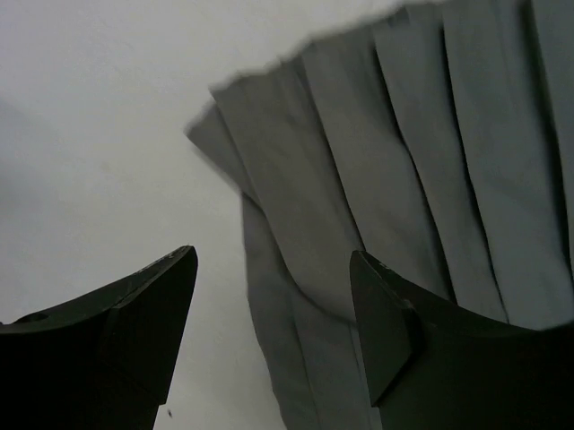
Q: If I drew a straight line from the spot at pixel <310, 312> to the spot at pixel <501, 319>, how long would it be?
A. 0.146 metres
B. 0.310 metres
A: A. 0.146 metres
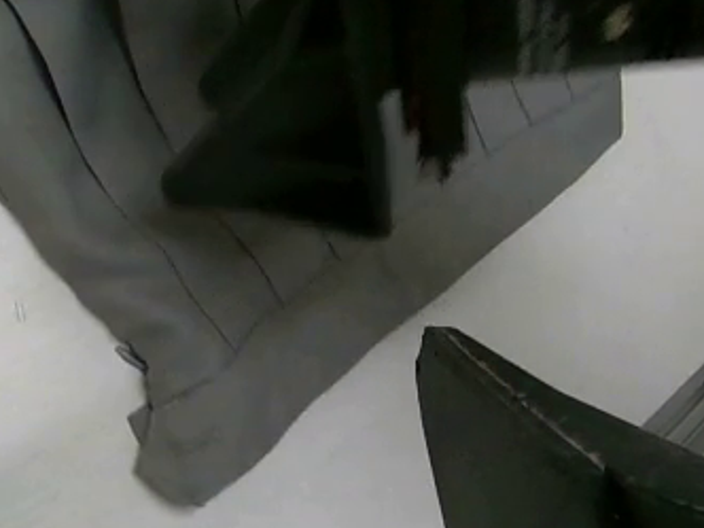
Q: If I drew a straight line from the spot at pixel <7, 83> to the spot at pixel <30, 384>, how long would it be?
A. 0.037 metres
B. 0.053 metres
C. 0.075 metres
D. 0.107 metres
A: D. 0.107 metres
